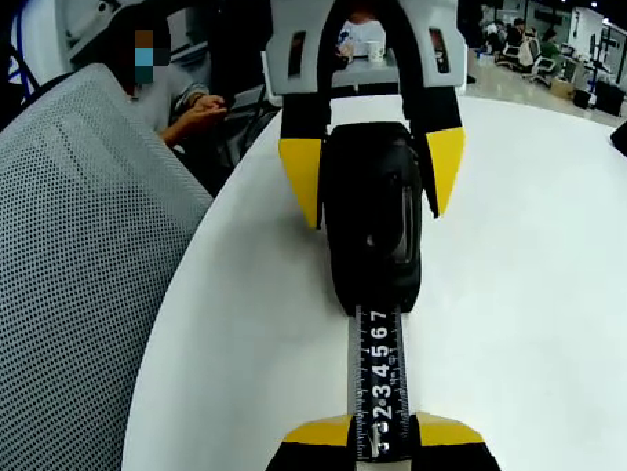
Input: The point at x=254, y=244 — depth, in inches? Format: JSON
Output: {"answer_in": 8.6}
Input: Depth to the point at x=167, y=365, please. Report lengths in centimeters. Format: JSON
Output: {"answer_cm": 15.5}
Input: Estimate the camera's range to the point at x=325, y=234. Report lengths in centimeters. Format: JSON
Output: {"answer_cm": 20.9}
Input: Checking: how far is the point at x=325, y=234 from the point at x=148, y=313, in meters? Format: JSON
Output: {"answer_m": 0.161}
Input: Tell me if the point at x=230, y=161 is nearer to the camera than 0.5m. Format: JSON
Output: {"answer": false}
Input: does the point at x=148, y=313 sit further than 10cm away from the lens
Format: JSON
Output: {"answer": true}
